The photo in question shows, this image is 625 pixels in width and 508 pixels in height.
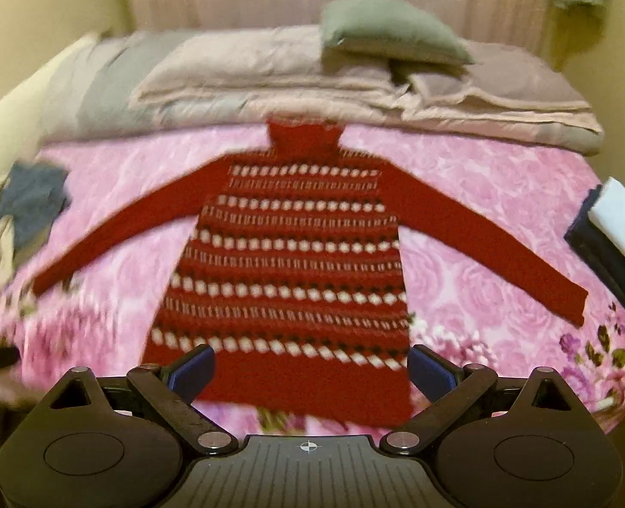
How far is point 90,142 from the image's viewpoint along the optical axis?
870 mm

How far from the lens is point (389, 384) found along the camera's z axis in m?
0.408

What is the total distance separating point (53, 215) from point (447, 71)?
1128mm

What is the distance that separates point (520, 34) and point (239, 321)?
222.5 centimetres

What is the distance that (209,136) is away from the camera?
2.676 ft

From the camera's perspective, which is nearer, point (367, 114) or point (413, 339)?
point (413, 339)

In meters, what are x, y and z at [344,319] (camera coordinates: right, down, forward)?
(0.048, 0.098, 0.472)

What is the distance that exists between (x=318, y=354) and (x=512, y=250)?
0.422 meters

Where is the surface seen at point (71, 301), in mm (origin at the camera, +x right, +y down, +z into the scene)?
(-481, 88, 507)

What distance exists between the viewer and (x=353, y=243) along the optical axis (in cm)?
55.9

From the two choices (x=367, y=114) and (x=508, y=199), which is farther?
(x=367, y=114)

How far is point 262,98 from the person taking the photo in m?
0.779

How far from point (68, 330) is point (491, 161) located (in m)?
1.042

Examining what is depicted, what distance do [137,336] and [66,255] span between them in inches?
12.28

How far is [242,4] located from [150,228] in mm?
1562

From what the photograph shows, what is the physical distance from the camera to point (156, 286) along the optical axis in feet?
1.720

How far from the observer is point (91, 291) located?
520mm

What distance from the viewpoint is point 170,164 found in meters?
0.752

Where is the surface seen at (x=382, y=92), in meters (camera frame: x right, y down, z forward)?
(0.180, -0.420, 0.746)

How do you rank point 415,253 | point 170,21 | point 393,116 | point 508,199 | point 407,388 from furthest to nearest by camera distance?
point 170,21, point 393,116, point 508,199, point 415,253, point 407,388

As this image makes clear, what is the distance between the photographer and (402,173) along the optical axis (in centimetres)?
67.2

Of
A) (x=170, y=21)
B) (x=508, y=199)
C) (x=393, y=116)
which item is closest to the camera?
(x=508, y=199)
